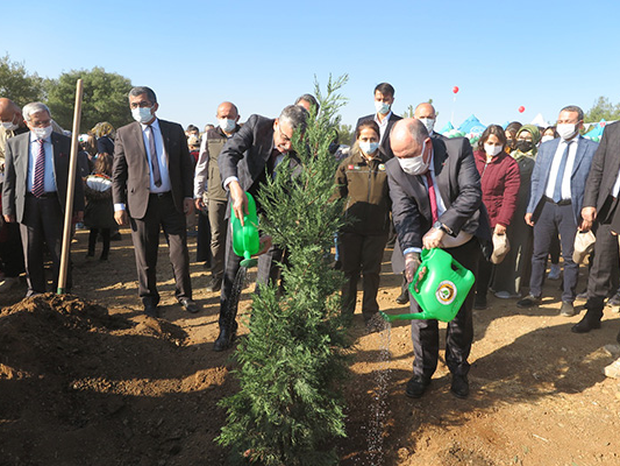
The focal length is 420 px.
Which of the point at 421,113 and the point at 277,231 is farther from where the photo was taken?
the point at 421,113

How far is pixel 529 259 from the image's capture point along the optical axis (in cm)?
640

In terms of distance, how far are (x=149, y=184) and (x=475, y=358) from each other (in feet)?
13.5

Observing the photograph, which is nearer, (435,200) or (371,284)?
(435,200)

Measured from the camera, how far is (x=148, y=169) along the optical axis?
4919mm

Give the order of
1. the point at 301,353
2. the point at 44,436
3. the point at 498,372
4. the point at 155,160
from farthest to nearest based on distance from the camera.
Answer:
the point at 155,160 > the point at 498,372 > the point at 44,436 > the point at 301,353

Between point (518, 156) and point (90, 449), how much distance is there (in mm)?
6219

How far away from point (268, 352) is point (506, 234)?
4.62 m

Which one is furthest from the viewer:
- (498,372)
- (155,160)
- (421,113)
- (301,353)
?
(421,113)

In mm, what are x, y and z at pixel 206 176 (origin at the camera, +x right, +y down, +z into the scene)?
(-1570, -858, 6421)

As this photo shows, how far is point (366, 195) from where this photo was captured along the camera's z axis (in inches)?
189

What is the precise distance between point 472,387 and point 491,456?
34.7 inches

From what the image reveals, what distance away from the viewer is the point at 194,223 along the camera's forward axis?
1009cm

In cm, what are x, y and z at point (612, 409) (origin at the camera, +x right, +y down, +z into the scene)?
(260, 151, 352)

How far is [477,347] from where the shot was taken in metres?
4.63

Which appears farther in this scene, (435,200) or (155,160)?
(155,160)

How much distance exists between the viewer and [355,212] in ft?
15.9

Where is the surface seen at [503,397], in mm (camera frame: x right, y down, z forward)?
(1668, 1421, 3565)

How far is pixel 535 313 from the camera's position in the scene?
219 inches

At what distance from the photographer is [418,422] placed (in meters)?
3.14

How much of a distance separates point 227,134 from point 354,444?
471 cm

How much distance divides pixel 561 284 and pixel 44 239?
25.1 feet

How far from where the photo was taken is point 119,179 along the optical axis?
5.07 m
